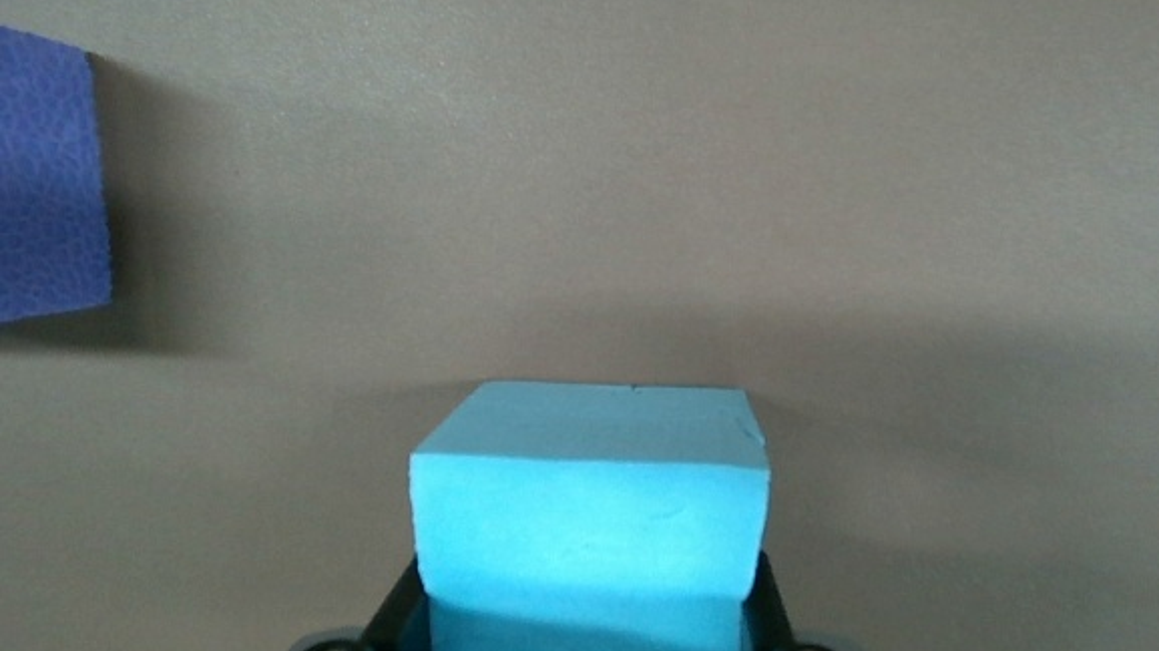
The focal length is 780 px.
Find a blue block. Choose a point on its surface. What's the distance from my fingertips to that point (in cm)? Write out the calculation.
Where the fingertips would meet: pixel (596, 589), depth ≈ 16.4 cm
Blue block: pixel (55, 264), depth ≈ 17.0 cm
Ahead = object depth - fingertip depth = 17.0 - 16.4 = 0.6 cm
Right of the fingertips ≈ -12.0 cm
Down from the fingertips ≈ -6.9 cm
Straight-line distance = sqrt(ahead^2 + right^2 + down^2) = sqrt(0.6^2 + (-12.0)^2 + (-6.9)^2) = 13.9 cm
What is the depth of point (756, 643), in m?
0.124
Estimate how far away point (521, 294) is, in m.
0.187
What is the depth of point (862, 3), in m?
0.177
